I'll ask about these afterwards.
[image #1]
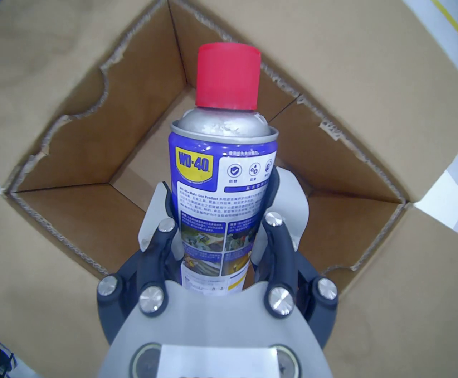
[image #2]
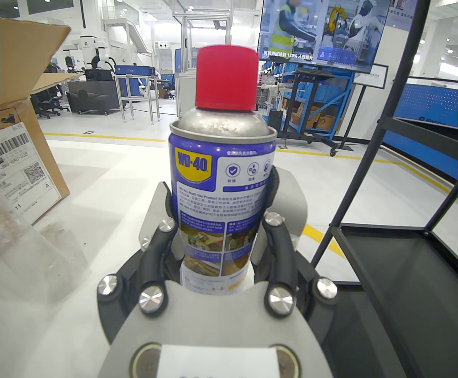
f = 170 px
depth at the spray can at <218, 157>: 7.7 cm.
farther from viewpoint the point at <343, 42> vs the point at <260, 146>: The point at <343, 42>.
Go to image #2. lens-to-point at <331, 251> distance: 105.2 cm.
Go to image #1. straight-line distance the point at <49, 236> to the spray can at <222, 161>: 17.0 cm.
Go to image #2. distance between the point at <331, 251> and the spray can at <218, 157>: 127.4 cm.
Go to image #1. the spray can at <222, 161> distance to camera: 7.7 cm.
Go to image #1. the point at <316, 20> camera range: 12.7 cm.
